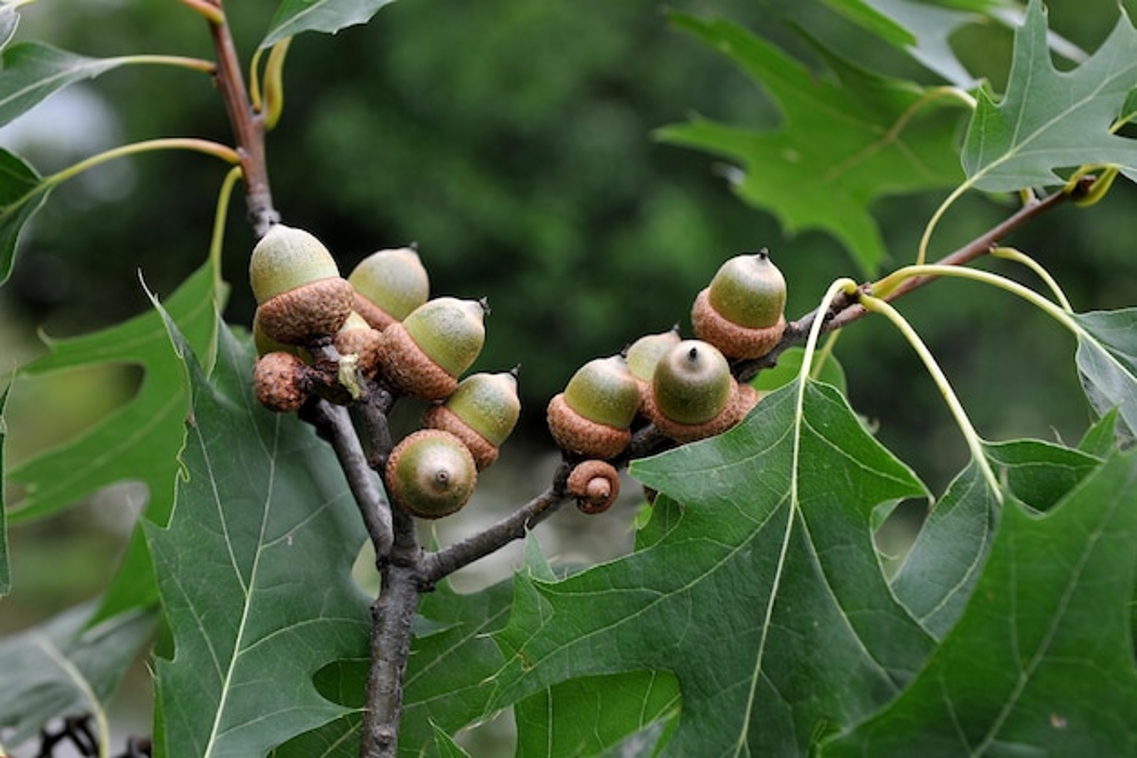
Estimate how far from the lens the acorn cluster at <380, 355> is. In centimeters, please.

It's roughly 29.5 cm from the lens.

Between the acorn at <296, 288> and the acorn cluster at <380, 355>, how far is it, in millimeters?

They're about 16 mm apart.

